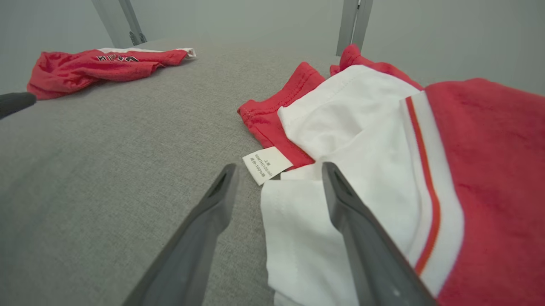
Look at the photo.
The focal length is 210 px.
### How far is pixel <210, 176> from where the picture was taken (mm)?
173 mm.

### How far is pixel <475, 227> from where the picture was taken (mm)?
91 mm.

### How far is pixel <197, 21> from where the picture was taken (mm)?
811 mm.

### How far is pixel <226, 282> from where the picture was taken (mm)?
124 mm.

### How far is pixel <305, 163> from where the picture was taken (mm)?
164 mm.

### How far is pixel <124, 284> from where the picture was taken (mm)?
129 mm.

